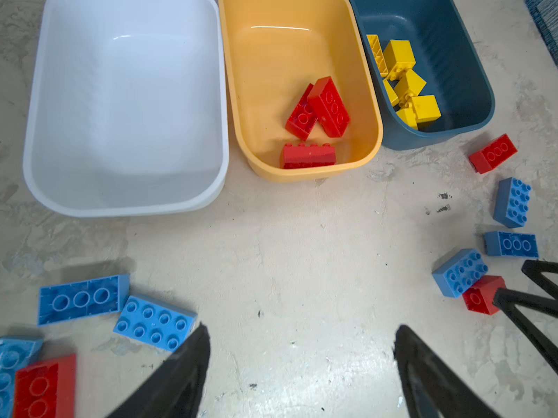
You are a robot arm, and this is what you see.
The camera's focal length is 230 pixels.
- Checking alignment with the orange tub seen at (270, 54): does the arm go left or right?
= left
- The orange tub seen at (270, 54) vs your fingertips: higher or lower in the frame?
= higher
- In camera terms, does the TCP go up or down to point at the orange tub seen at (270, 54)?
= up
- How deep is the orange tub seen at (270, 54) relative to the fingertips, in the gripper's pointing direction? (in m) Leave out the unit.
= 0.320
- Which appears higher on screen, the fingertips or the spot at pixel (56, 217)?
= the spot at pixel (56, 217)
